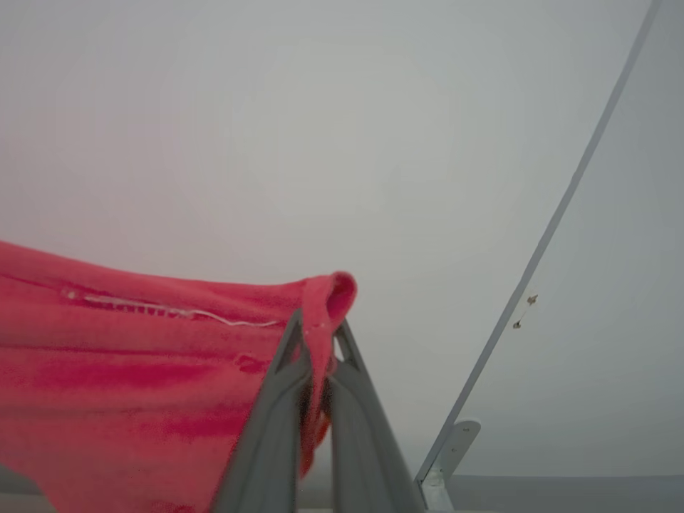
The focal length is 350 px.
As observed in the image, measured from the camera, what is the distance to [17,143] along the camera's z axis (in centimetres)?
19.2

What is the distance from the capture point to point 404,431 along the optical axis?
0.417 meters

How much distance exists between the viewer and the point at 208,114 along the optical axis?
212 mm

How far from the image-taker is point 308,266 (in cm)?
27.7

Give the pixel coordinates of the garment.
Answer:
[68,370]

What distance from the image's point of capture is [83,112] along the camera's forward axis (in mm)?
195
